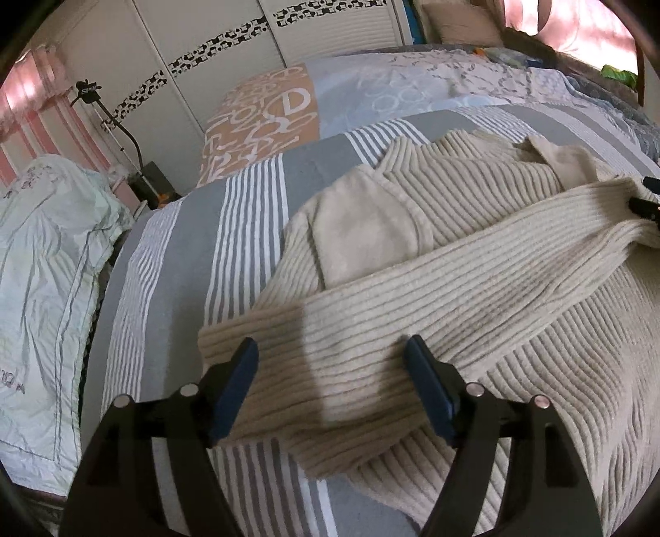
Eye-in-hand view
**Tell me the distance between the camera and the grey striped bedspread @ [173, 264]. Answer in cm.**
Estimated at 25.2 centimetres.

**Tell me the distance between the camera and the cream ribbed sweater @ [474, 264]. Answer in cm.**
Estimated at 12.4 centimetres.

**Tell me the distance between the camera and the point at [145, 191]. Answer in cm.**
Estimated at 173.2 centimetres.

**Tell me the distance between the camera and the point at [350, 219]. Answer in cm.**
Estimated at 19.1 centimetres.

**Tell me the distance between the camera and the point at [299, 269]. Answer in cm.**
Estimated at 18.2 centimetres.

**Tell me the distance between the camera and the point at [446, 457]. Answer in cm.**
Estimated at 8.6 centimetres.

**Depth check: is the point at [165, 327] in front of the point at [433, 322] from the camera's point of view? Return a boolean.**
false

